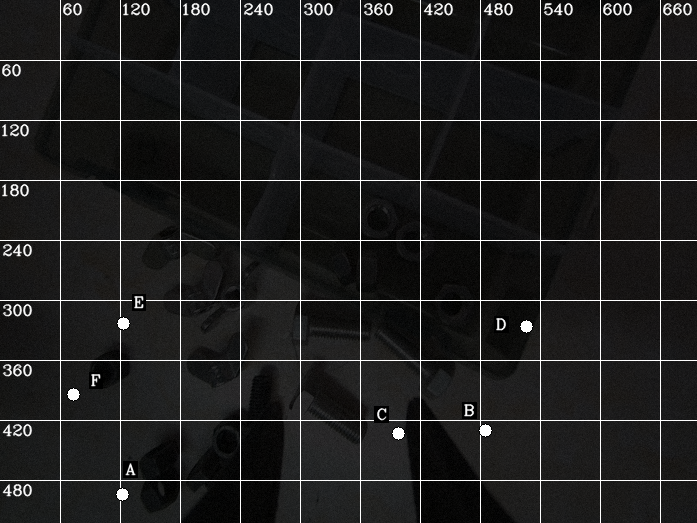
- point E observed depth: 8.6 inches
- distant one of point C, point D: Point C
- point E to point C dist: 8.4 inches
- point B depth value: 7.7 inches
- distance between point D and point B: 3.3 inches
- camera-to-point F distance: 8.7 inches
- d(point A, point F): 3.0 inches
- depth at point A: 8.5 inches
